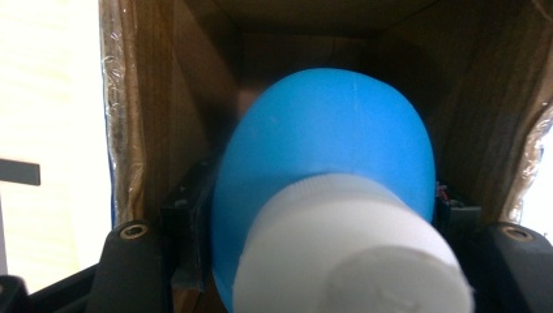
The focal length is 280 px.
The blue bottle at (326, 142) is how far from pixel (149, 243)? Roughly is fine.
4 cm
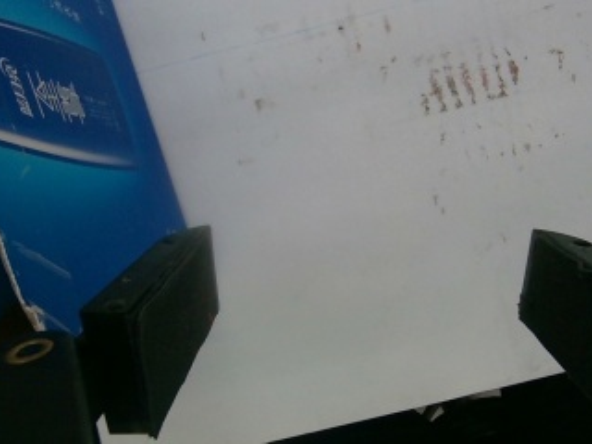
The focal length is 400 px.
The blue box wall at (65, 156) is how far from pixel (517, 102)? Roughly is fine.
28 cm
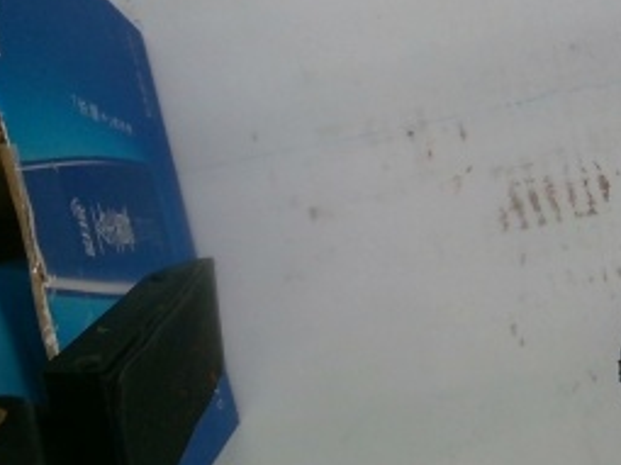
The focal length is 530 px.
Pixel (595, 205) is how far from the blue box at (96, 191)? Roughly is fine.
28 cm
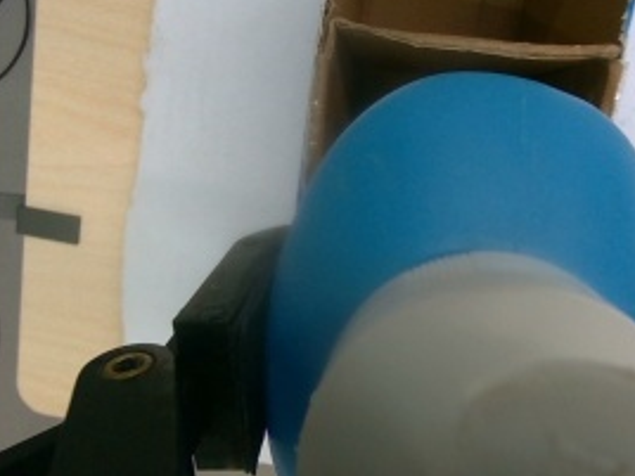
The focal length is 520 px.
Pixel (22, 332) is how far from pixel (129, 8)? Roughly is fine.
25 cm
